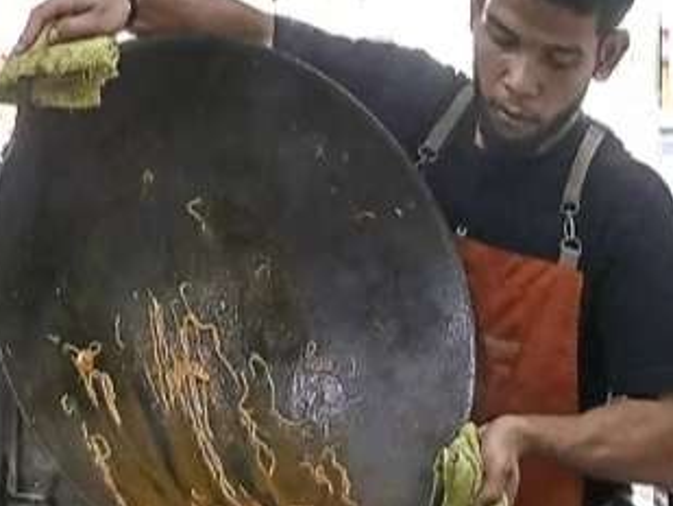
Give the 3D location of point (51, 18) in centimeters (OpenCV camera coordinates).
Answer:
(-31, -26, 194)

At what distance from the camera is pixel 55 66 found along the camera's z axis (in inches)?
71.9

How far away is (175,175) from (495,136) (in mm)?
577

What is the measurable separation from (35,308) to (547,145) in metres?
0.87

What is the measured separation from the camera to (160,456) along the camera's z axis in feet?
6.88

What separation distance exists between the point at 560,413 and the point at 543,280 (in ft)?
0.63

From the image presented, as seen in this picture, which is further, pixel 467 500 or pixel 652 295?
pixel 652 295

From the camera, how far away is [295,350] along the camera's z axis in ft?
7.23

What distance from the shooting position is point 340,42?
2606mm

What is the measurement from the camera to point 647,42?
3.22 meters

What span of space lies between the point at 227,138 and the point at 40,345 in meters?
0.36

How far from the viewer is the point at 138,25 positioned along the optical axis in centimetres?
217

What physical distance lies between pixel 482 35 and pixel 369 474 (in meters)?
0.73

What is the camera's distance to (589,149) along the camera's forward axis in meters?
2.59

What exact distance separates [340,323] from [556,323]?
45 cm

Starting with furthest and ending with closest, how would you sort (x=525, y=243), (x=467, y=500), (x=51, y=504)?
(x=51, y=504), (x=525, y=243), (x=467, y=500)

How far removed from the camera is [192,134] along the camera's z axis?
215 cm

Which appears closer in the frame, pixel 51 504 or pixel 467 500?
pixel 467 500

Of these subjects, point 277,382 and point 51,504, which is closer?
point 277,382

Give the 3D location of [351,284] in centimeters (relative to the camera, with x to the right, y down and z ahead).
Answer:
(2, 4, 220)

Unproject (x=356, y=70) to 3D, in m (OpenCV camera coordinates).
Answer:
(0.03, -0.26, 2.58)

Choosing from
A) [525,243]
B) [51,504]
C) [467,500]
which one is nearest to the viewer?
[467,500]

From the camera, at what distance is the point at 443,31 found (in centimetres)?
271
